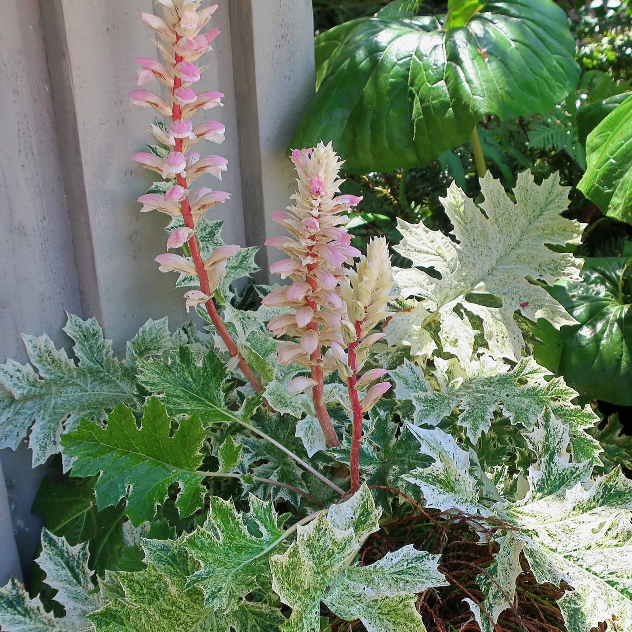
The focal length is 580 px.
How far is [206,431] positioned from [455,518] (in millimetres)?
357

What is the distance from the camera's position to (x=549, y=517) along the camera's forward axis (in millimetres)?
655

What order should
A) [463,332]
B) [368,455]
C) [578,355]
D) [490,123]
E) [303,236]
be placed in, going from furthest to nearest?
[490,123] → [578,355] → [463,332] → [368,455] → [303,236]

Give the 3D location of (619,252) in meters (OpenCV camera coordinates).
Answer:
(0.82, -0.17, 1.56)

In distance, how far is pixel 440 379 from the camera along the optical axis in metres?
0.84

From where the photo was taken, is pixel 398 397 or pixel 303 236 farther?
pixel 398 397

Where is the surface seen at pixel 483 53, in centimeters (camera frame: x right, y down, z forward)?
(29, -46, 101)

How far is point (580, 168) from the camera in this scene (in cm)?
167

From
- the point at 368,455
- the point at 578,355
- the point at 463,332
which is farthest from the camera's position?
the point at 578,355

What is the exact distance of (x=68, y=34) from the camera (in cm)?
79

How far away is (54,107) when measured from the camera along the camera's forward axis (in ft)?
2.78

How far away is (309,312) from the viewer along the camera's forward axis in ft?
2.02

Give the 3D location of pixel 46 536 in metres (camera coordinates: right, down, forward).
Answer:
(-0.37, 0.30, 0.78)

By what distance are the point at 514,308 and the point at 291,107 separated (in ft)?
1.81

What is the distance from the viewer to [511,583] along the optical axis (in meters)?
0.62

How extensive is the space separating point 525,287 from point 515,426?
0.76 ft

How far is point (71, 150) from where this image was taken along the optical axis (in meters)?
0.86

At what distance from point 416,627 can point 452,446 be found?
21 centimetres

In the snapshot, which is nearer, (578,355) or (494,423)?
(494,423)

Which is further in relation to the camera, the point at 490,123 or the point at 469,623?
the point at 490,123

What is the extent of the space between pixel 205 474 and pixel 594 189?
2.76ft

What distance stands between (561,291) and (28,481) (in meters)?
1.09

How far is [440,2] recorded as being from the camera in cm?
240
